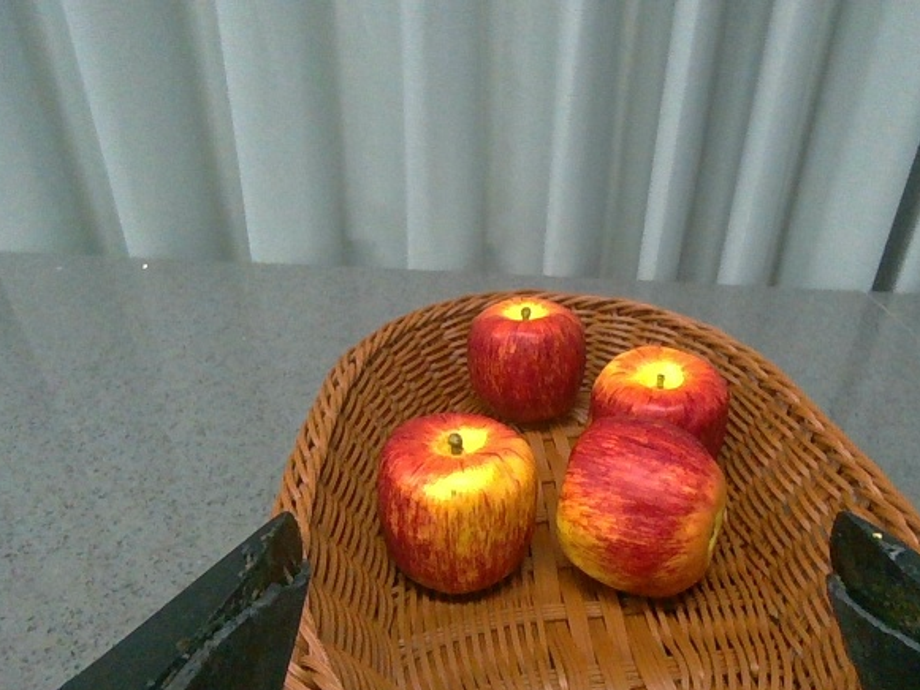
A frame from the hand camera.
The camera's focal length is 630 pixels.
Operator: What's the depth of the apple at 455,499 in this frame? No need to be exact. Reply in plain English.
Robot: From where the picture was taken, the apple at 455,499 is about 24cm away.
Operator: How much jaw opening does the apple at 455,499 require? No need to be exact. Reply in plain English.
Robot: The breadth of the apple at 455,499 is about 6cm.
